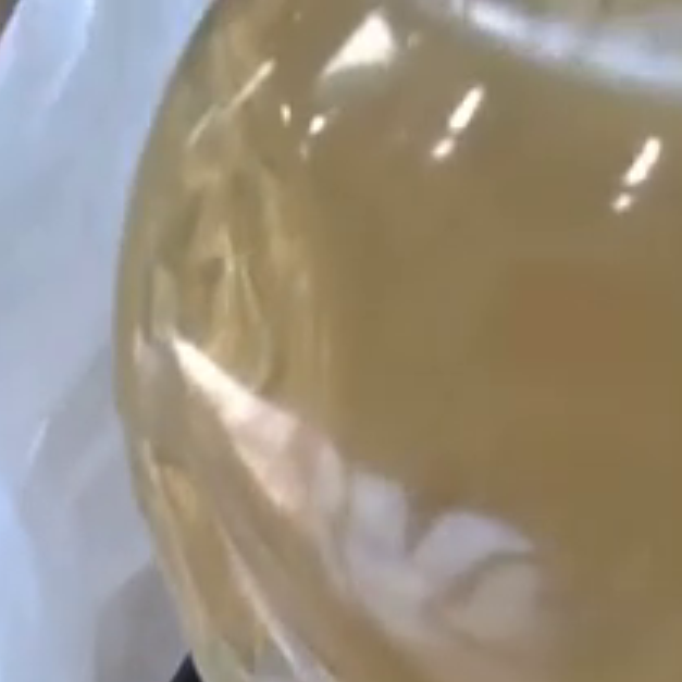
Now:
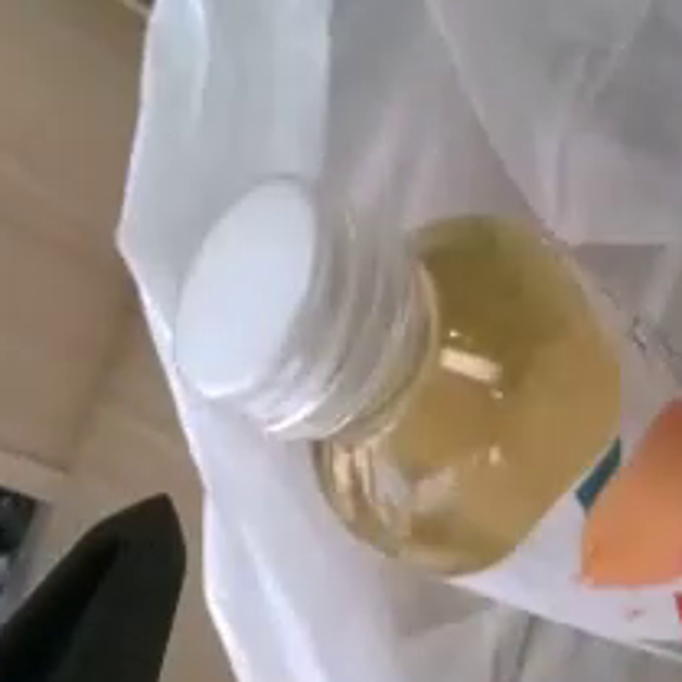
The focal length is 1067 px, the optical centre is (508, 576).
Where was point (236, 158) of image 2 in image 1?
[79, 161]
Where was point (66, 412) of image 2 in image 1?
out of view
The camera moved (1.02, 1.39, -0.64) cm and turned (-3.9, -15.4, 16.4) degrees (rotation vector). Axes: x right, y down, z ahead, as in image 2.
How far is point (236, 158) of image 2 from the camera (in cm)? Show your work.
Match in image 1: (79, 161)
Lens distortion: small
Without the rotation = (79, 161) rotated by (3.9, 15.4, -16.4) degrees = (275, 205)
Shift in y = 205 - 158 = 47 px
Pixels from centre = 205 - 576 = -371 px
Depth = (focal length * move down - pixels from centre * move ahead) / shift = (1067 * 1.39 - (-371) * (-0.64)) / 47 = (1483.13 - 237.44) / 47 = 1245.69 / 47 = 26.5 cm
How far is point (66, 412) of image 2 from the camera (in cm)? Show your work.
Match in image 1: out of view, so can't triangulate
Depth ≈ 62.2 cm
